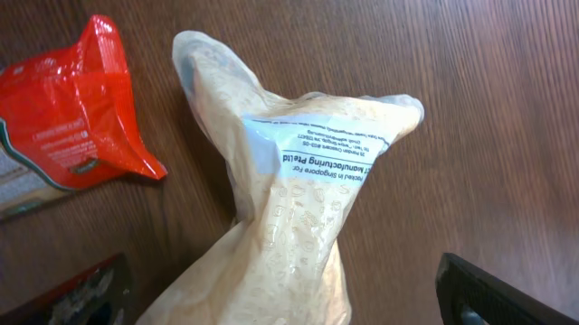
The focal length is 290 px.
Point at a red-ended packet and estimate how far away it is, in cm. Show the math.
Location: (71, 147)
Edge pixels: (49, 52), (82, 188)
Span in pixels = √((82 − 49)² + (188 − 52)²) = 140 px
Real span ≈ 8.1 cm
Distance = focal length × real span ÷ span in pixels = 290 × 8.1 ÷ 140 = 16.8 cm
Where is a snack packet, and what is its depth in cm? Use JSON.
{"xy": [300, 145], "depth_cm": 12.0}
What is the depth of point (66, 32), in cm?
18.5
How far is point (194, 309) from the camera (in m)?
0.153
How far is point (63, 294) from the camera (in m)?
0.066
